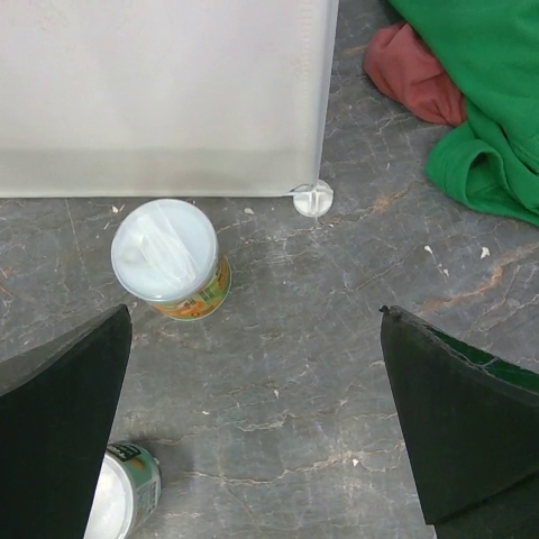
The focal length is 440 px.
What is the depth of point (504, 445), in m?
0.075
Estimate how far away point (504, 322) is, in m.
0.355
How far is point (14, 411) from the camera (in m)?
0.080
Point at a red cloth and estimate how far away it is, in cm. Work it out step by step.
Pixel: (400, 64)
Opposite edges: (376, 33), (446, 123)
Span in pixels = √((446 − 376)² + (123 − 33)²) = 114 px
Physical span ≈ 10.8 cm
Distance from the camera = focal length × physical span ÷ span in pixels = 440 × 10.8 ÷ 114 = 41.7 cm
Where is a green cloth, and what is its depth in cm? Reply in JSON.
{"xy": [532, 157], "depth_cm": 33.6}
